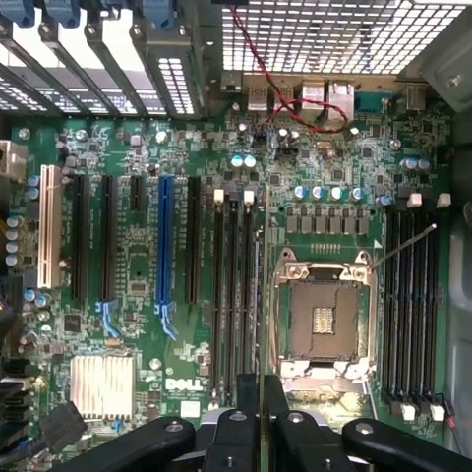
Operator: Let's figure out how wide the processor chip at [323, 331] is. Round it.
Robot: 5 cm
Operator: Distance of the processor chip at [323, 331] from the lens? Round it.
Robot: 28 cm
